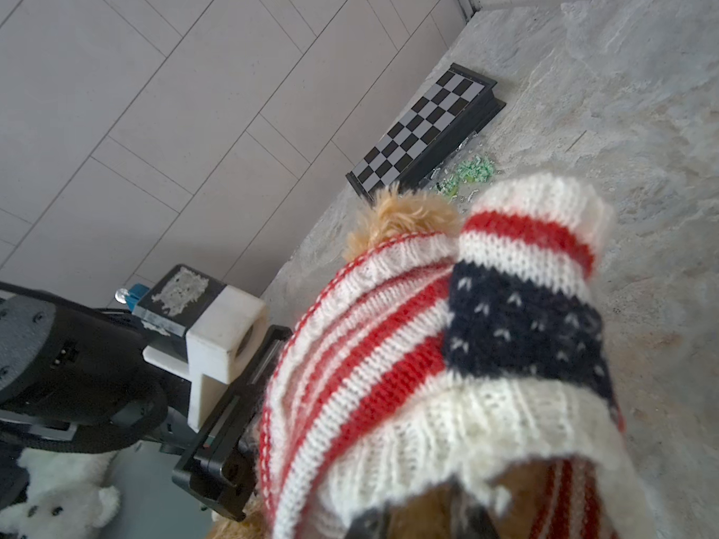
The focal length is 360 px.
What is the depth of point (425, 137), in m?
0.54
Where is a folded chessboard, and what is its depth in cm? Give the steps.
Pixel: (419, 127)
Opposite edges: (365, 197), (485, 77)
Apparent span = √((485 - 365)² + (197 - 77)²) = 170 px
True span ≈ 24.2 cm
Distance from the camera = focal length · true span / apparent span = 360 · 24.2 / 170 = 51.2 cm
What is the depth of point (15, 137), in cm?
48.1
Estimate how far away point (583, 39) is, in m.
0.50
